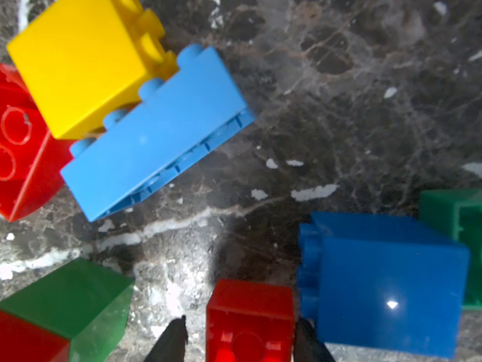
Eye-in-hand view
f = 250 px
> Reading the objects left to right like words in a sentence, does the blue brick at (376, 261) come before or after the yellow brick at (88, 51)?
after
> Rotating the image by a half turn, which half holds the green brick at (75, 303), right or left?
right
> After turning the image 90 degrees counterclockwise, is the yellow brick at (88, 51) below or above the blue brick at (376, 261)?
below
